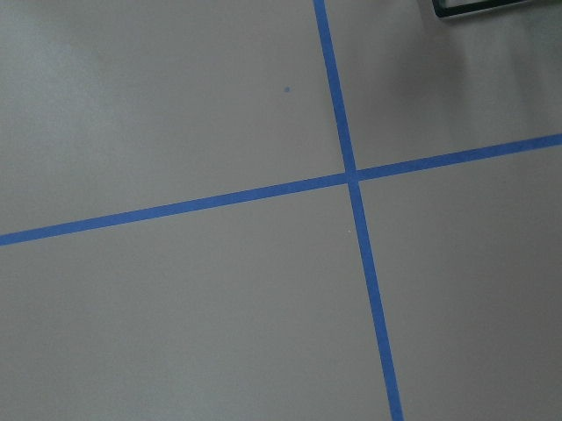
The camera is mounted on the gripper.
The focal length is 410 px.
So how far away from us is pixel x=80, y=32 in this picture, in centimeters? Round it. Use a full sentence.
The distance between the lens and pixel x=80, y=32 is 40 centimeters.
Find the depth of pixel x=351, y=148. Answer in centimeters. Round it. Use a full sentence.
Measured from the camera, pixel x=351, y=148 is 37 centimeters away.
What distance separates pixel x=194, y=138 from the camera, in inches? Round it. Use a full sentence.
From the lens, pixel x=194, y=138 is about 15 inches away.
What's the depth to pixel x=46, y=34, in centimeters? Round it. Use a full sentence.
Pixel x=46, y=34 lies at roughly 40 centimeters from the camera.
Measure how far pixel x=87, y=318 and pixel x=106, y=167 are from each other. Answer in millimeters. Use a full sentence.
The actual distance between pixel x=87, y=318 and pixel x=106, y=167 is close to 145 millimeters.
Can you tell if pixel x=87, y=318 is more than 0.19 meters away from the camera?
Yep.
